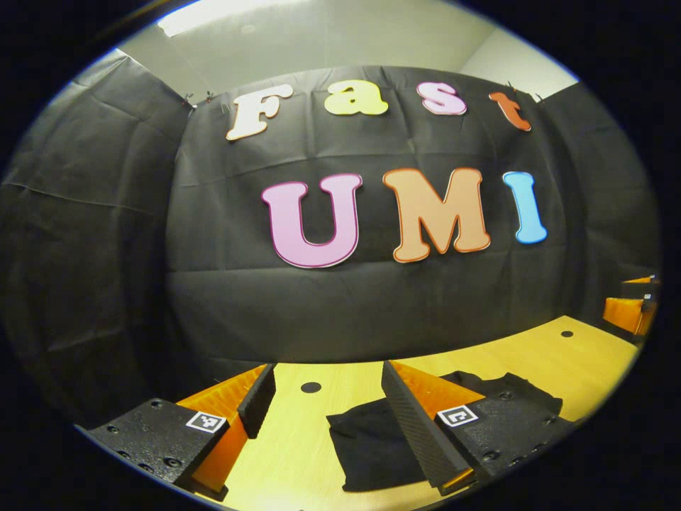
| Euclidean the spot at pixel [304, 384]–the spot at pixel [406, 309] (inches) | 14.1 |
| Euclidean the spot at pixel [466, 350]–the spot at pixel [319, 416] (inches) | 18.7 |
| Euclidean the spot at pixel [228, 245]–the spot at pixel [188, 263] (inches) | 6.9 |
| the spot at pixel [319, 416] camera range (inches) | 13.9 |
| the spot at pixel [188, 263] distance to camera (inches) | 24.3 |
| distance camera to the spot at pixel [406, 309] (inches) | 23.2 |
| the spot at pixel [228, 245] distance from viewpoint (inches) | 24.2 |
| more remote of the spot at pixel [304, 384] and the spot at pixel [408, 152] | spot at pixel [408, 152] |
